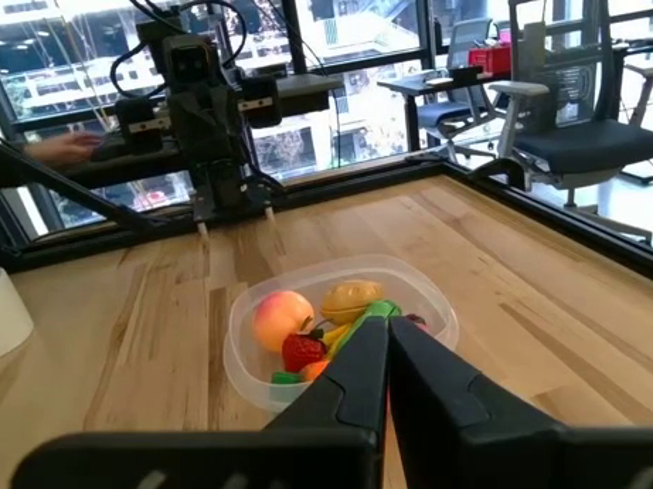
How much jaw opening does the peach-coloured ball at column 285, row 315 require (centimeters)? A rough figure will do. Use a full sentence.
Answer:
Side to side, the width of the peach-coloured ball at column 285, row 315 is about 5 cm.
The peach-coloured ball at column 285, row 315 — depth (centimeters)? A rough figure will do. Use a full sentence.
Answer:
From where the picture was taken, the peach-coloured ball at column 285, row 315 is about 38 cm away.
